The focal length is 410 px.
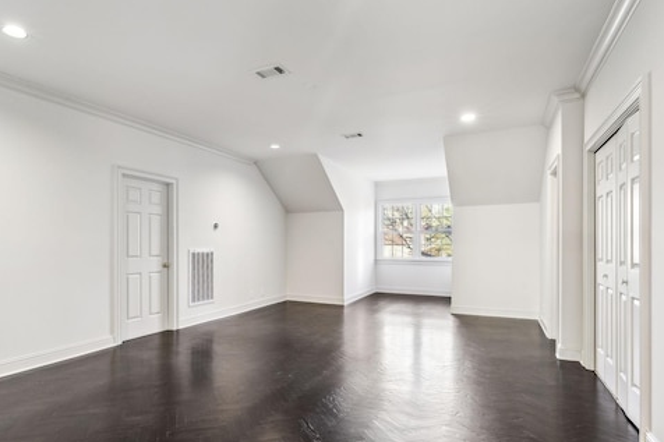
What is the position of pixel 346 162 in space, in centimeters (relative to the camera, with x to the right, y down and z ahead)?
(22, -104, 757)

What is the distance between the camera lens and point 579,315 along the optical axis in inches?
167

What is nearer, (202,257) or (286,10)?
(286,10)

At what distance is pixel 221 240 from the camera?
638 cm

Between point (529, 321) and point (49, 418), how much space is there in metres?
6.21

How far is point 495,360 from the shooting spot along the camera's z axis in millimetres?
4288

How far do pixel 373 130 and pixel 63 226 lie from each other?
385cm

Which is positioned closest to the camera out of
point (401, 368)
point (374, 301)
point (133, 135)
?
point (401, 368)

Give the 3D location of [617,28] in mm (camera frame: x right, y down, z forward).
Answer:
(1851, -1254, 3005)

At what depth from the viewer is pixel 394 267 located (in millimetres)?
9702

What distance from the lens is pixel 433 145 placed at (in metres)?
6.44

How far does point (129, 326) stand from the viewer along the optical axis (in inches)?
187

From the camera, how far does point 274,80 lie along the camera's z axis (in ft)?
12.5

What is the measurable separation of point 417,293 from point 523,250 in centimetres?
314

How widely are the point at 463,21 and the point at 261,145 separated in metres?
3.80

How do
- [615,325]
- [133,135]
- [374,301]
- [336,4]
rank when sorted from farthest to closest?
[374,301] > [133,135] > [615,325] > [336,4]

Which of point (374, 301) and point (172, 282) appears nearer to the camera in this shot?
point (172, 282)

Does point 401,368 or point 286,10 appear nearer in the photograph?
point 286,10

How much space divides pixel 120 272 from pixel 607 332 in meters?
4.84

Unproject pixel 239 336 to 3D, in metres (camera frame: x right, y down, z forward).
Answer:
(-1.21, 1.49, 5.10)

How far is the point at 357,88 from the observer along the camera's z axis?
4.09 meters

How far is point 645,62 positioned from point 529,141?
335 centimetres

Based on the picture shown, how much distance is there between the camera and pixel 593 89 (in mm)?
3831
